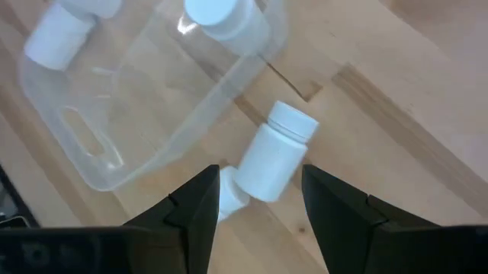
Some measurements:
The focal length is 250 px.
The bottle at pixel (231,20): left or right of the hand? left
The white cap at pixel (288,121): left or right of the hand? right
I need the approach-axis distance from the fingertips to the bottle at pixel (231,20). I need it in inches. 2.7 in
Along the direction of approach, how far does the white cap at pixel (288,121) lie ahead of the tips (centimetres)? 6.9 cm
